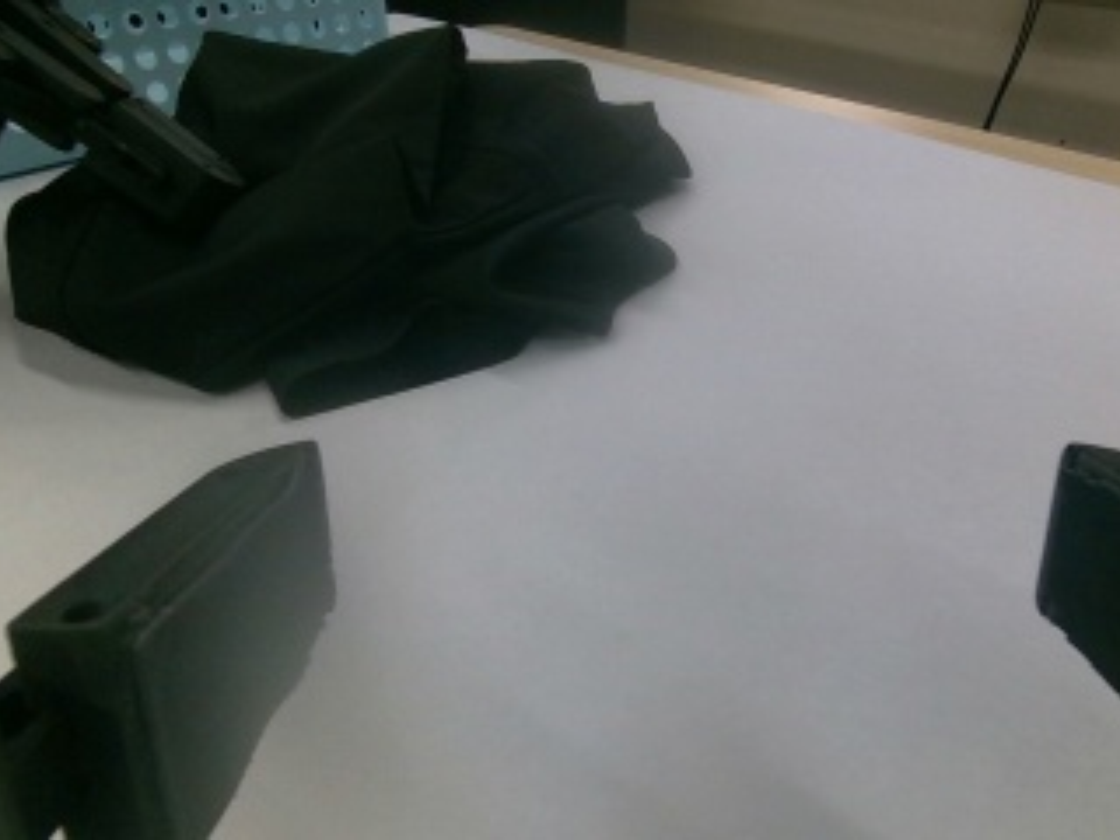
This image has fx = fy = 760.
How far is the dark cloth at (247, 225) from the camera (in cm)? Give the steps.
Actual size ~ 20.0 cm
Opposite edges: (8, 233), (631, 214)
Apparent size = sqrt((631 - 8)**2 + (233 - 214)**2) = 623 px
Depth = focal length * actual size / apparent size = 760 * 20.0 / 623 = 24.4 cm
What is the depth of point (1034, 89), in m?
1.278
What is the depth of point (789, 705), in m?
0.144
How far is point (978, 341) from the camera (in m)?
0.241
